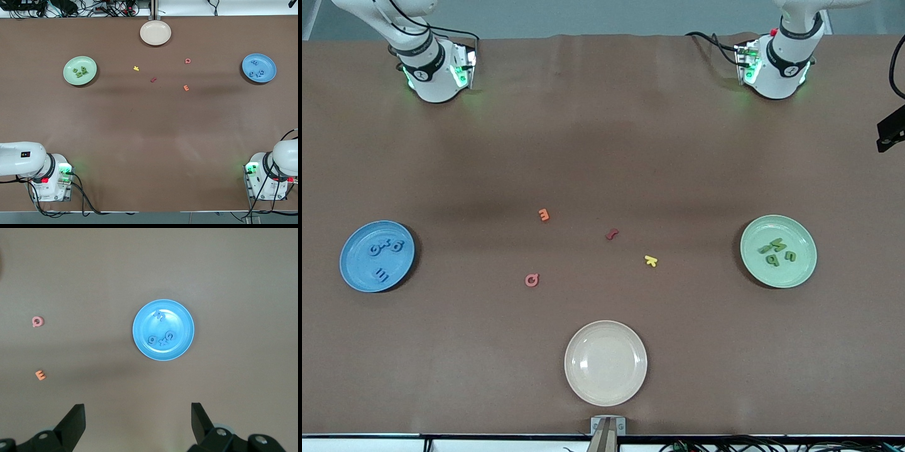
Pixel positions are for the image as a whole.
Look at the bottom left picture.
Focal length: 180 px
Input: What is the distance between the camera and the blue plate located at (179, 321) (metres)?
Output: Close to 0.59 m.
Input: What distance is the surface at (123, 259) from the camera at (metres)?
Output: About 0.57 m from the camera.
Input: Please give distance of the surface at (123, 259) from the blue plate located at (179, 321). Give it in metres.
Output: About 0.27 m apart.
